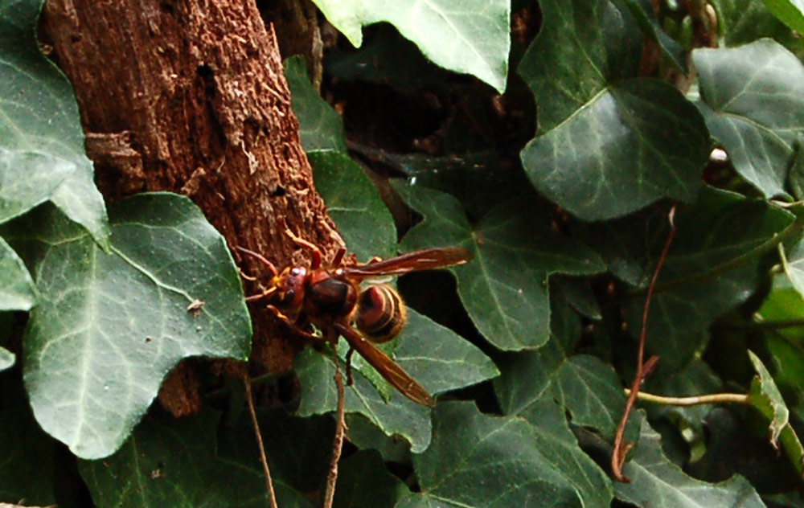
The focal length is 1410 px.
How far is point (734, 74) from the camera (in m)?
0.30
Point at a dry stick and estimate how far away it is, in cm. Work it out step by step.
Location: (640, 366)
Edge pixels: (616, 479), (674, 206)
Apparent size = sqrt((674 - 616)**2 + (479 - 206)**2) = 279 px
True size ~ 5.8 cm
Distance = focal length * true size / apparent size = 1410 * 5.8 / 279 = 29.3 cm
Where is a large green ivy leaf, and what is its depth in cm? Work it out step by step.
Location: (500, 263)
Edge pixels: (397, 186), (548, 303)
Apparent size = sqrt((548 - 397)**2 + (303 - 186)**2) = 191 px
True size ~ 3.9 cm
Distance = focal length * true size / apparent size = 1410 * 3.9 / 191 = 28.8 cm
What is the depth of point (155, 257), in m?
0.23
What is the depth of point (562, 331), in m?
0.30
